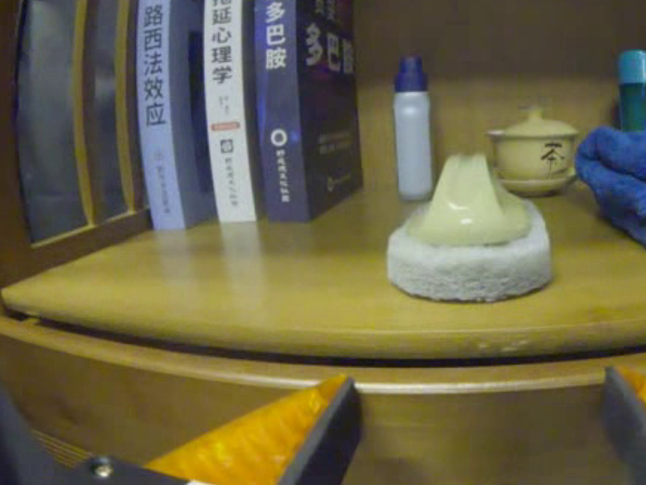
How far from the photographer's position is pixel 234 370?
18.4 centimetres

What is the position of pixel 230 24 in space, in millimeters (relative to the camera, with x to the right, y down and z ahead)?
(-90, -200, 366)

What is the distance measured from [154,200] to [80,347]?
0.218 meters

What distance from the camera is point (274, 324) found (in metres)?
0.205

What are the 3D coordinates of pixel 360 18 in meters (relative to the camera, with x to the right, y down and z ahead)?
(0.027, -0.286, 0.495)

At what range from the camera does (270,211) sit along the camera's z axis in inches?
15.89

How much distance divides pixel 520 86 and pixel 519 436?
1.449 ft

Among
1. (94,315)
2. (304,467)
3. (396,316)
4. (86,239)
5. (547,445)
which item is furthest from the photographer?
(86,239)

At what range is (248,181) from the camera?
40.4 cm

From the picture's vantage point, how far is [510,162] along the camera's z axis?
1.284ft

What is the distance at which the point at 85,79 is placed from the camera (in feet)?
1.033

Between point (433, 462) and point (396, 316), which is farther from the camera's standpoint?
point (396, 316)

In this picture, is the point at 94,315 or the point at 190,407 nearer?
the point at 190,407

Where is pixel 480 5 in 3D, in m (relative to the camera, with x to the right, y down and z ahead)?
(0.156, -0.298, 0.450)

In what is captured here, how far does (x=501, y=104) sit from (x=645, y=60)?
17.1 cm

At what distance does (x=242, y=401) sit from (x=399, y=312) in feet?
0.259

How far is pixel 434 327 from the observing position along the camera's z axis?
0.183 meters

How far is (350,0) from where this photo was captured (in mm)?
477

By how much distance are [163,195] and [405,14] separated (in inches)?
13.25

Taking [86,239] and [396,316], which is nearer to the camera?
[396,316]

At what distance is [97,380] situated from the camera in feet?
0.673

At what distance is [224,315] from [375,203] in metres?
0.252

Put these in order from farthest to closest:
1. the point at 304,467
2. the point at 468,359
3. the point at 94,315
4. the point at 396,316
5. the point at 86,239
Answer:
1. the point at 86,239
2. the point at 94,315
3. the point at 396,316
4. the point at 468,359
5. the point at 304,467
